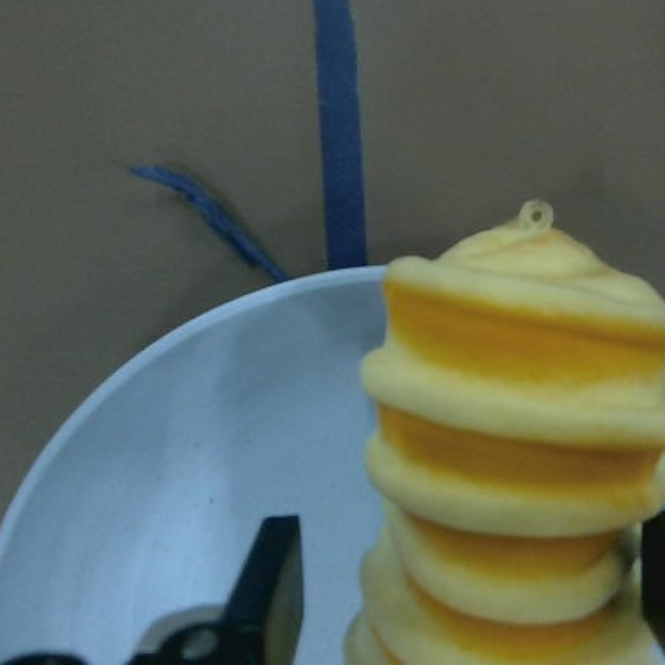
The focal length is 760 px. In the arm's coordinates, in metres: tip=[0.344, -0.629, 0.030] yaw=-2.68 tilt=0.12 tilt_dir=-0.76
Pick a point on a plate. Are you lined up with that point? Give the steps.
Plate: at (236, 423)
Spot straight below the gripper: (468, 546)
Offset right in the image ≈ -0.055 m
Offset up in the image ≈ 0.022 m
Image right, in the arm's axes = (cos(yaw), sin(yaw)) = (cos(-2.68), sin(-2.68)) = (-0.895, -0.445)
Image up, in the arm's axes = (-sin(yaw), cos(yaw)) = (0.445, -0.895)
Move = offset right × image right + offset up × image up = -0.055 × (-0.895, -0.445) + 0.022 × (0.445, -0.895) = (0.059, 0.005) m
Goal = tip + move = (0.344, -0.629) + (0.059, 0.005) = (0.403, -0.624) m
Length of the move = √(0.059² + 0.005²) = 0.059 m
Lined up (within 0.02 m)? 0.059 ≥ 0.02, so no
